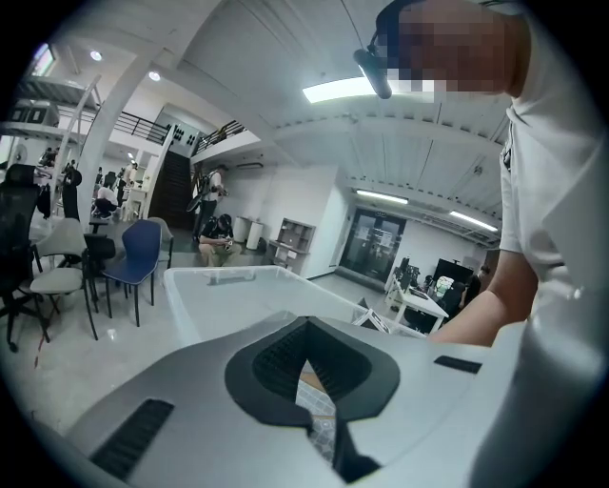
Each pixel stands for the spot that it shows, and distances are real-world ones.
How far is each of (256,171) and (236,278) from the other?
190.68 inches

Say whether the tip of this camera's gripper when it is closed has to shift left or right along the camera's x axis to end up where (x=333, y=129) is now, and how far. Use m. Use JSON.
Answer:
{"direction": "right", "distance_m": 0.420}

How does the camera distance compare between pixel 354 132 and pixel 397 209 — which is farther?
pixel 397 209

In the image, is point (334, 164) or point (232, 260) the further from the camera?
point (334, 164)

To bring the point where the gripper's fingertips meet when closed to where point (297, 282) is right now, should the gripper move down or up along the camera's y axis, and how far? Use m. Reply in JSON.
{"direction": "down", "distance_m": 0.105}

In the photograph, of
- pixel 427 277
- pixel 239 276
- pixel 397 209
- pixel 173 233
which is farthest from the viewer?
pixel 397 209

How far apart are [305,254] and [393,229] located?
327.7cm

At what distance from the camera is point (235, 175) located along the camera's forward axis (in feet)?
16.147

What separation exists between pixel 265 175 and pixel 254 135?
152.1 cm

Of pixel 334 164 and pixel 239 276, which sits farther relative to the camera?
pixel 334 164

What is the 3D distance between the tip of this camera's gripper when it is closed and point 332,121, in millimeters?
2500

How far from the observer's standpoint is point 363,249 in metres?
4.899

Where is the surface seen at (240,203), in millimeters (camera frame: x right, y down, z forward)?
(-2192, -1353, 4600)

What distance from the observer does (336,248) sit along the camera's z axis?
4604 mm

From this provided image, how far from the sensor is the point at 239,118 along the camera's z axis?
1.846 m

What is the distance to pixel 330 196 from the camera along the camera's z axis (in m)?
3.154

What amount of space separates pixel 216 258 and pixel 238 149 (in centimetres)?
275.6

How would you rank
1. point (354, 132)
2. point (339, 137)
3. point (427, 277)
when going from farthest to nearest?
point (427, 277)
point (339, 137)
point (354, 132)

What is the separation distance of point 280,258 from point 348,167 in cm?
275.2

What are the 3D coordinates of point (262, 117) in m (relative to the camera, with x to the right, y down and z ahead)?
(-0.766, -2.287, 2.075)

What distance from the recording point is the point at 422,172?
2093 millimetres

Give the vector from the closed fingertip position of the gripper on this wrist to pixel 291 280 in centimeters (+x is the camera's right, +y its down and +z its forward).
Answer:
(-5.9, 10.1, 46.3)

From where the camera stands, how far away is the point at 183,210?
12.155ft

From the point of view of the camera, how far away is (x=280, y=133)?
7.492 ft

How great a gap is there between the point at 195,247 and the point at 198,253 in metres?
0.332

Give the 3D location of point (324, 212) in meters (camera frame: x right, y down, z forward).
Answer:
(0.442, -0.689, 3.144)

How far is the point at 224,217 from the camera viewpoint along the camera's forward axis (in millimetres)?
2153
